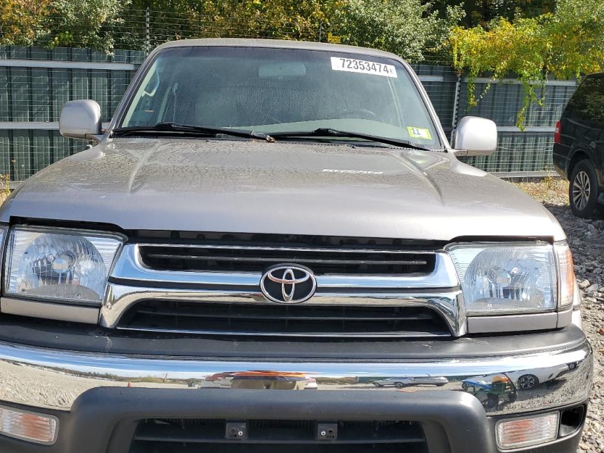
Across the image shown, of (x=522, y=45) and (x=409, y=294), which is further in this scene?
(x=522, y=45)

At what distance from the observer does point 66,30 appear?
13.1m

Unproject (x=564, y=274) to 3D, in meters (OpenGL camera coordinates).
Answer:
(0.86, -0.16, -2.23)

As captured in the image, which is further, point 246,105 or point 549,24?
point 549,24

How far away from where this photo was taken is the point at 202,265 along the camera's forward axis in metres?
2.03

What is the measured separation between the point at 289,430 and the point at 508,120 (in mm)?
11677

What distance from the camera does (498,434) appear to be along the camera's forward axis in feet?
6.63

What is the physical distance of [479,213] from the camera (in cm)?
218

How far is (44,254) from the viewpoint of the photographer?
205cm

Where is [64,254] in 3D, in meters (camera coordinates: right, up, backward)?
(-0.72, -0.09, -2.04)

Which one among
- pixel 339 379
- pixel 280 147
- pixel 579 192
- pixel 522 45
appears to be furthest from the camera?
pixel 522 45

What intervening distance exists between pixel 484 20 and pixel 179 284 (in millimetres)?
21722

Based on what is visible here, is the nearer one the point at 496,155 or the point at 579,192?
the point at 579,192

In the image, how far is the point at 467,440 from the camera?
6.38 ft

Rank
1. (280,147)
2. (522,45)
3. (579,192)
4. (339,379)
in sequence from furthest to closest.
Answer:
(522,45), (579,192), (280,147), (339,379)

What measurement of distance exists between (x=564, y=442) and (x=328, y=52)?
2.36m

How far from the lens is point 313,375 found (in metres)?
1.89

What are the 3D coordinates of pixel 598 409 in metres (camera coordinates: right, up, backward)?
(1.60, -0.99, -3.63)

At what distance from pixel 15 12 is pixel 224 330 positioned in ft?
42.2

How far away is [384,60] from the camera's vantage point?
12.6 ft

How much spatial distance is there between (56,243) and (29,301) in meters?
0.19

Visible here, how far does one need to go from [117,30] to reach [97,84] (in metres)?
3.41

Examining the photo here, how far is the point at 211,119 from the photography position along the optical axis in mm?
3258
